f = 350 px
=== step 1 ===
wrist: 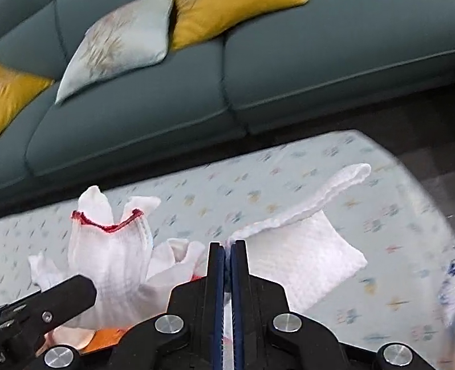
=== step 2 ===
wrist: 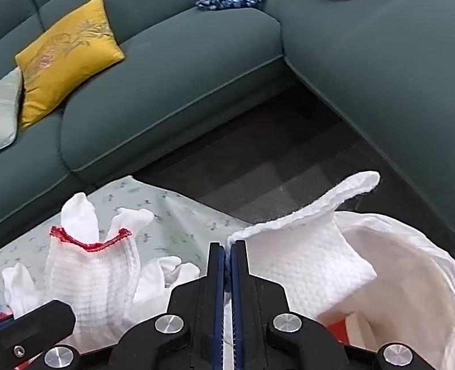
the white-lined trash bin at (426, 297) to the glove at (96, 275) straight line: 11.5 in
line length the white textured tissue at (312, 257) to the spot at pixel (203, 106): 32.6 in
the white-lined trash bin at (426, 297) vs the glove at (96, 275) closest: the glove
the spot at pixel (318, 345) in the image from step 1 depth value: 2.9 in
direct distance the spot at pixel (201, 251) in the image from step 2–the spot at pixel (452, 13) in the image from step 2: 26.6 in
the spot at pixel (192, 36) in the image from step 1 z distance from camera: 38.9 in
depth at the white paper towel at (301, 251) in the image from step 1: 6.0 in
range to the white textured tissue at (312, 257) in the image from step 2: 5.9 in
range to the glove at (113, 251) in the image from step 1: 7.2 in
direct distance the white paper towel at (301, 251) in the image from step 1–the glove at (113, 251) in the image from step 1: 3.9 in
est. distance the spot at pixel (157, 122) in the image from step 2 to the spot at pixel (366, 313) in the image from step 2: 27.6 in
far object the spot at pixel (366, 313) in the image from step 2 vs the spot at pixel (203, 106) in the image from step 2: the spot at pixel (203, 106) in the image from step 2
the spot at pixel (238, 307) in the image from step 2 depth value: 3.7 in
